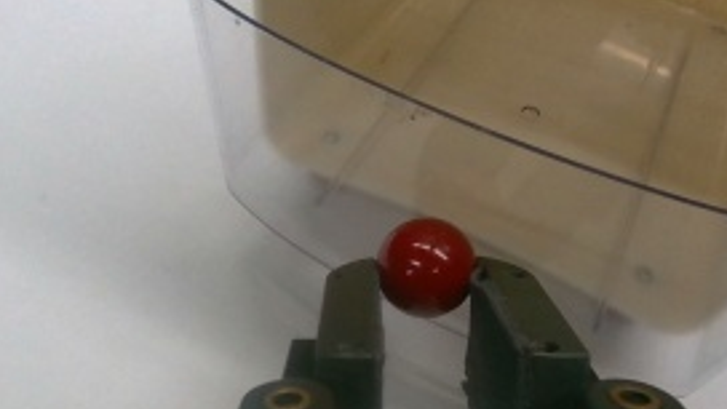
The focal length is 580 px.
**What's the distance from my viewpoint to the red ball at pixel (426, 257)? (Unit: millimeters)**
97 millimeters.

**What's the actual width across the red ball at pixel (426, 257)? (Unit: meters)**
0.015 meters.

